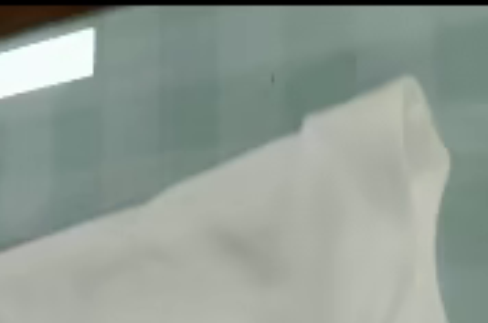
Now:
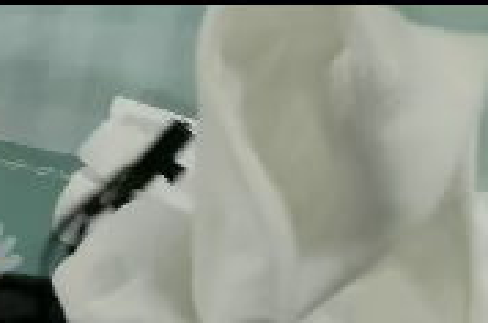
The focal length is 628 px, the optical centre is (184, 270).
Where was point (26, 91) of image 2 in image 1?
out of view
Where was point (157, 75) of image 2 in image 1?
out of view
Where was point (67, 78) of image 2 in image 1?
out of view
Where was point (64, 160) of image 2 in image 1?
out of view
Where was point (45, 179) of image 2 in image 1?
out of view
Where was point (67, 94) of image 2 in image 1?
out of view
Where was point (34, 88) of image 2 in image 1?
out of view
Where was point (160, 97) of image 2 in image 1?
out of view
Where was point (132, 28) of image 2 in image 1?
out of view
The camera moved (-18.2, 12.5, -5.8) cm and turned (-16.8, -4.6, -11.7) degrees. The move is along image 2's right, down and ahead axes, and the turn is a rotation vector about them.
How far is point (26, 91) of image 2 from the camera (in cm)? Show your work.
Match in image 1: out of view, so can't triangulate
Depth ≈ 59.4 cm
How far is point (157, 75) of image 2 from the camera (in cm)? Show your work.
Match in image 1: out of view, so can't triangulate
Depth ≈ 53.1 cm
